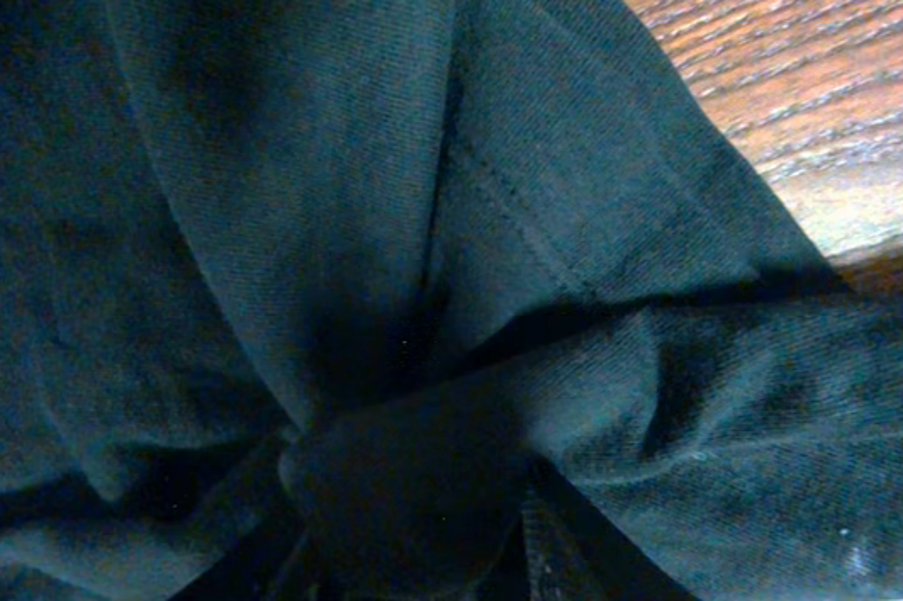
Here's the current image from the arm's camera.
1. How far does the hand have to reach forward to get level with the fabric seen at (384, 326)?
1.3 cm
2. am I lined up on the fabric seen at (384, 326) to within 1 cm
no
